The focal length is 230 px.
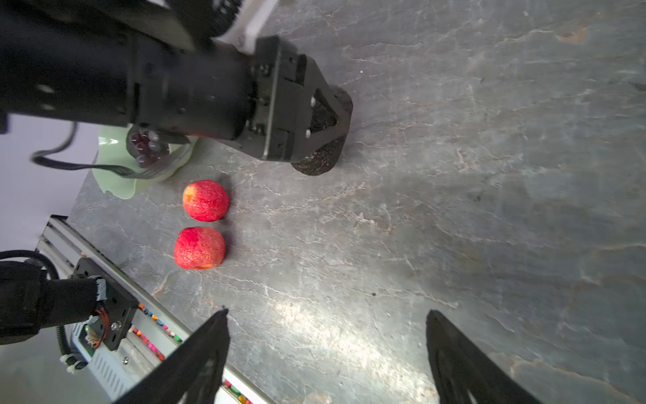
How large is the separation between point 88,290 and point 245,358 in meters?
0.301

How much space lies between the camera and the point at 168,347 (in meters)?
0.309

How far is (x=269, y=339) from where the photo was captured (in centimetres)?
25.1

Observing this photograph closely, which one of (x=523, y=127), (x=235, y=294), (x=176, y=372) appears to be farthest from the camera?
(x=235, y=294)

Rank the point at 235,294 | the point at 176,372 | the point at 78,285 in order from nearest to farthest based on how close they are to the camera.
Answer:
1. the point at 176,372
2. the point at 235,294
3. the point at 78,285

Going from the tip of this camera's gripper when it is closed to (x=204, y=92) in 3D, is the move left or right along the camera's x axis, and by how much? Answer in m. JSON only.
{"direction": "left", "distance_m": 0.064}

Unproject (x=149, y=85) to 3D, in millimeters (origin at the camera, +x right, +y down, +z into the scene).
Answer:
(-82, -47, 105)

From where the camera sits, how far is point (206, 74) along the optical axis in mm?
121

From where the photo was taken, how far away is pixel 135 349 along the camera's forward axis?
32.7cm

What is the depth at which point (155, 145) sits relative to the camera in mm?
339

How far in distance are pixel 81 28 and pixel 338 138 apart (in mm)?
166

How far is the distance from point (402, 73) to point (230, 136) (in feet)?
0.700

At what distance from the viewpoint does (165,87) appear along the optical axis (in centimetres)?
11.0

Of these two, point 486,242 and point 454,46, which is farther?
point 454,46

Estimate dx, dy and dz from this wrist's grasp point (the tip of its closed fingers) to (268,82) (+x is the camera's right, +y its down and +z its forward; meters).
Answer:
(-0.032, -0.111, 0.037)

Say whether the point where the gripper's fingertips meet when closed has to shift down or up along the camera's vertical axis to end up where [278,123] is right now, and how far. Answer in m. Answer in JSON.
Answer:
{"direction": "up", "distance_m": 0.090}

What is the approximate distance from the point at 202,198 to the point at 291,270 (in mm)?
142

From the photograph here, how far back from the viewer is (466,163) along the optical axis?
0.215 m

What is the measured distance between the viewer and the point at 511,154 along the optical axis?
0.666ft

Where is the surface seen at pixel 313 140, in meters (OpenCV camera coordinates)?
(-0.009, -0.038, 0.172)

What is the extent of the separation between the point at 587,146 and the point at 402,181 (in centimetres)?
14.4

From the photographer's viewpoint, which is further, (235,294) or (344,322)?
(235,294)

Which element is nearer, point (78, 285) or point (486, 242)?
point (486, 242)

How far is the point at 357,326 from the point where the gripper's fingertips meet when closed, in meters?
0.146

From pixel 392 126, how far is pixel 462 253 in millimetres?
139

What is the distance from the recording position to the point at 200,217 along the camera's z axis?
0.294 meters

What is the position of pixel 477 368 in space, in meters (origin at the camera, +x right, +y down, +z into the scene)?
(0.042, 0.046, 0.064)
